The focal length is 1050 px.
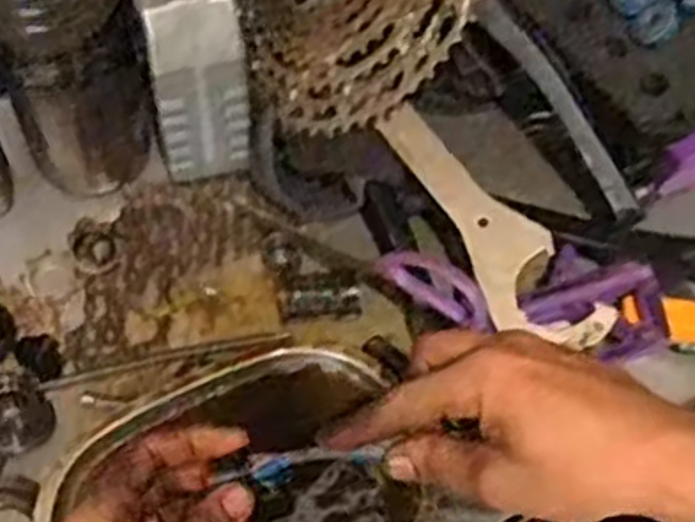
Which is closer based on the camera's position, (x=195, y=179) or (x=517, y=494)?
(x=517, y=494)

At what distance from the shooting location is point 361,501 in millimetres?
574

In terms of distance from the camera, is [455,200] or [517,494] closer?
[517,494]

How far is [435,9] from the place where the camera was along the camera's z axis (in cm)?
60.9

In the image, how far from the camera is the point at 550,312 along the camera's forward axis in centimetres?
63.8

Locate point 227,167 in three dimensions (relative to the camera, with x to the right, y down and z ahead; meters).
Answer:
(-0.078, -0.059, 0.680)

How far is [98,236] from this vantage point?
653 millimetres

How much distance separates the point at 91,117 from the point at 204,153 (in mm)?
74

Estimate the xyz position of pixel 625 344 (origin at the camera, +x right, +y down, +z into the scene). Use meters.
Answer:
(0.155, 0.047, 0.598)

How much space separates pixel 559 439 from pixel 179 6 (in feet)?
0.986

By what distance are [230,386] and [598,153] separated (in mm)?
259

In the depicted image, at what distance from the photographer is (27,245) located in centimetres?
66.5

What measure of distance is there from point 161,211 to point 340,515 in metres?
0.226

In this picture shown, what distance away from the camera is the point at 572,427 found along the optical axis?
0.431m

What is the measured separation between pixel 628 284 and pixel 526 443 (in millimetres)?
217

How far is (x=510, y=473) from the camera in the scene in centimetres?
44.2

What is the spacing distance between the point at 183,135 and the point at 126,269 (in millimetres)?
92

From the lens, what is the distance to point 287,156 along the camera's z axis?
663mm

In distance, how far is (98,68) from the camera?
57.4 centimetres

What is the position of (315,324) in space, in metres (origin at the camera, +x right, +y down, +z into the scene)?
(-0.020, 0.039, 0.637)
